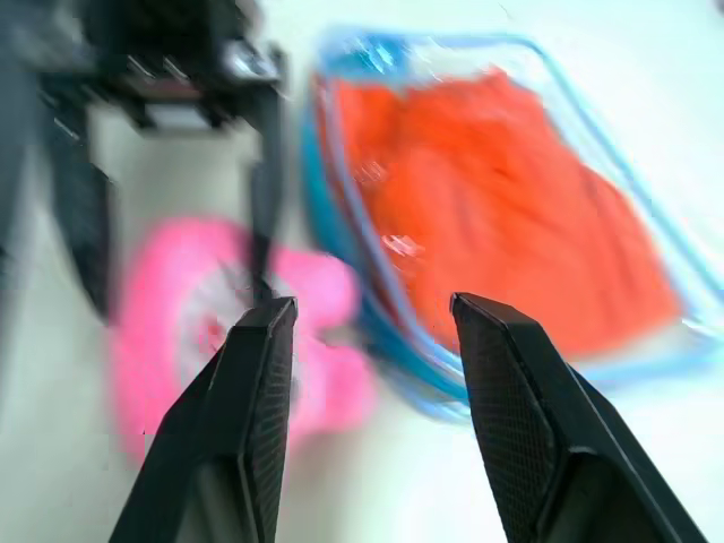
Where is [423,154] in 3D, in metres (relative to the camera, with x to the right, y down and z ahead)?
(0.039, -0.065, 0.252)

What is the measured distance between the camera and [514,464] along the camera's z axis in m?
0.068

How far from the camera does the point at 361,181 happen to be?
235 mm

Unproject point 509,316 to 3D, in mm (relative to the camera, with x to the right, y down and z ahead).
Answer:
(28, 8, 80)

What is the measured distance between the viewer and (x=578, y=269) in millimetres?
229

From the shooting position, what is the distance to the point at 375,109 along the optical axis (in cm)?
27.0

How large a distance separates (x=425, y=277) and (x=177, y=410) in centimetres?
15.7

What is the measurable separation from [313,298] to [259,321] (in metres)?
0.100

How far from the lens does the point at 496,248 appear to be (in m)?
0.226

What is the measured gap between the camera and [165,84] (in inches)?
5.85

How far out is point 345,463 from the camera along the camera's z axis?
17.7cm

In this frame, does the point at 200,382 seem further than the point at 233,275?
No

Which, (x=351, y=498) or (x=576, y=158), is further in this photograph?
(x=576, y=158)

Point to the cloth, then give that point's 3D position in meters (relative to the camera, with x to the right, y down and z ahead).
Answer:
(498, 192), at (0.079, -0.042, 0.245)

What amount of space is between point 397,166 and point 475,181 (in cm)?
4.4

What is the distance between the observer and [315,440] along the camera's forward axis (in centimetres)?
18.0

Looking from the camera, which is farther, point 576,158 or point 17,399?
point 576,158

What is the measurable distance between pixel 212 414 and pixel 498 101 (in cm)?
29.0
